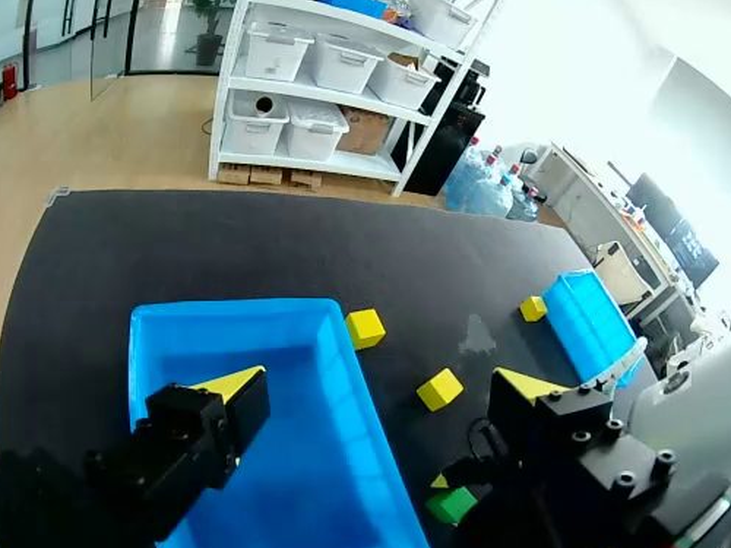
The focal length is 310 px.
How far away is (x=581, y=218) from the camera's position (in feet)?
8.614

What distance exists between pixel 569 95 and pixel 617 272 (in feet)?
6.432

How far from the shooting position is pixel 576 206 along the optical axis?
2651 millimetres

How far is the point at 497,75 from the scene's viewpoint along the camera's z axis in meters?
2.004

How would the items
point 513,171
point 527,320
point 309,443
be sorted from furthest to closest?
point 513,171 → point 527,320 → point 309,443

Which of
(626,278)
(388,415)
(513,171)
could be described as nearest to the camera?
(388,415)

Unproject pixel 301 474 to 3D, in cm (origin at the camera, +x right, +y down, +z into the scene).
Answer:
(-5.5, 16.8, 21.5)

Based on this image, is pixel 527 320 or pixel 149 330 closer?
pixel 149 330

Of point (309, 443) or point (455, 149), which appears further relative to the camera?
point (455, 149)

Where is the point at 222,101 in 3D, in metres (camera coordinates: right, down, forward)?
(-0.649, -0.761, 1.114)

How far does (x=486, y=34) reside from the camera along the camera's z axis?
107.4cm

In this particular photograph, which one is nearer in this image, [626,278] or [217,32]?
[626,278]

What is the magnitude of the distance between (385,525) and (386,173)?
1.742 metres

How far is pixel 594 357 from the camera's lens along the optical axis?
379 mm

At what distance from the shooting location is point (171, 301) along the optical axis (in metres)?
0.264

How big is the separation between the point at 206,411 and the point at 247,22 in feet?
5.861

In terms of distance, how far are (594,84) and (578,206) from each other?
1400 millimetres

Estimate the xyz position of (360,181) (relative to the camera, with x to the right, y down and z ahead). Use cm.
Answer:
(-3.5, -57.6, 187.0)

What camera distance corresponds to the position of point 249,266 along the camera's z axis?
32.6 centimetres

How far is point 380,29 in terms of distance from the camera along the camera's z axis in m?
1.045

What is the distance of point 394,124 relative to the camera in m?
1.765

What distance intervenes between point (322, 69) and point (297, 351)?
1.312 meters

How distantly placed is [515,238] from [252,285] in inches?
21.40
